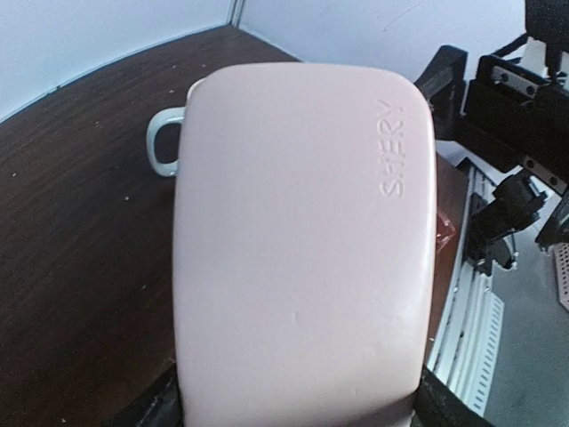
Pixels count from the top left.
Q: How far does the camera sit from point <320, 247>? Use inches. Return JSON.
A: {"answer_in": 2.7}
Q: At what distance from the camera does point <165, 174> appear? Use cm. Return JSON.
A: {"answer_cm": 31.9}
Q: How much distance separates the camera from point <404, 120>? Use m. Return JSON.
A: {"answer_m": 0.068}
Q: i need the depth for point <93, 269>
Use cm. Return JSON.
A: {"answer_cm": 26.1}
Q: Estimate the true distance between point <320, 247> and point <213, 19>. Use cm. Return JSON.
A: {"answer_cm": 79.7}
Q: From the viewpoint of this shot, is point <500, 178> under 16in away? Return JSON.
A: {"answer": false}
